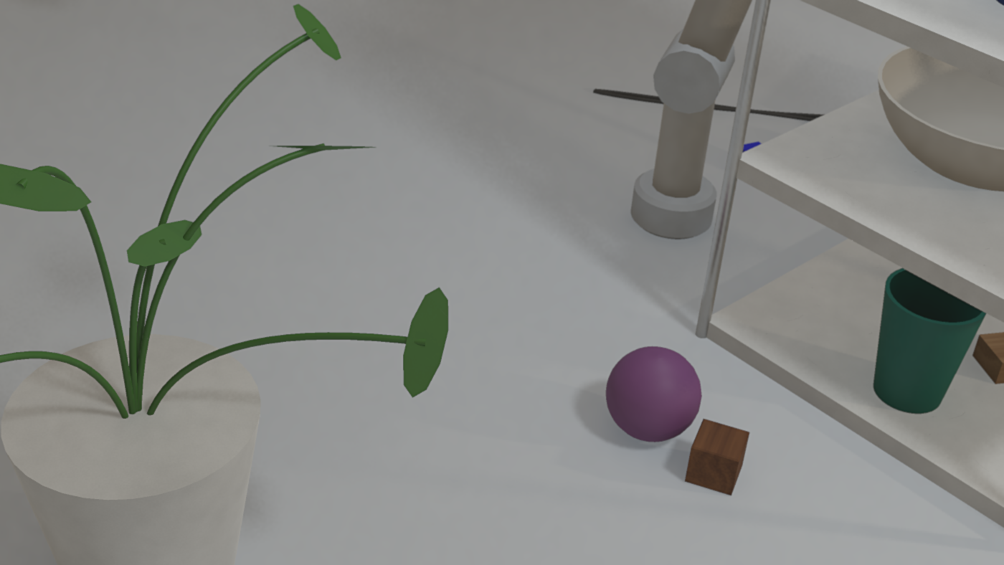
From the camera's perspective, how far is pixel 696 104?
110.6cm

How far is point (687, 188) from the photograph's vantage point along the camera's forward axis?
1166mm

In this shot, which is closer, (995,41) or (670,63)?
(995,41)

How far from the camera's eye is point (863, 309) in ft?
3.565

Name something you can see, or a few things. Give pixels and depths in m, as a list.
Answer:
- ball [653,393]: 0.923 m
- block [716,457]: 0.911 m

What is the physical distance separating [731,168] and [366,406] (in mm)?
311

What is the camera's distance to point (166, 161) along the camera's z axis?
1234mm

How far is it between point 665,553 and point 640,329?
0.779ft

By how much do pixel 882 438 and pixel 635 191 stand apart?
1.063 feet

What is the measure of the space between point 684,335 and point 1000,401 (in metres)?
0.236

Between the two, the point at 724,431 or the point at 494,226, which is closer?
the point at 724,431

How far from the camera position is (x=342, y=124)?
4.298 ft

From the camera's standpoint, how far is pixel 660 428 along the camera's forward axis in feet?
3.052

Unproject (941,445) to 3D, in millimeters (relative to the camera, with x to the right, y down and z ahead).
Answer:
(308, 114, 958)

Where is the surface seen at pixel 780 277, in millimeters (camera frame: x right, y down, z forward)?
(227, -4, 1116)

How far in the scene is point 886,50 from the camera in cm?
152.4

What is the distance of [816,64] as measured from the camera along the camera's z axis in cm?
148.3

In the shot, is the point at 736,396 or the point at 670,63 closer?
the point at 736,396
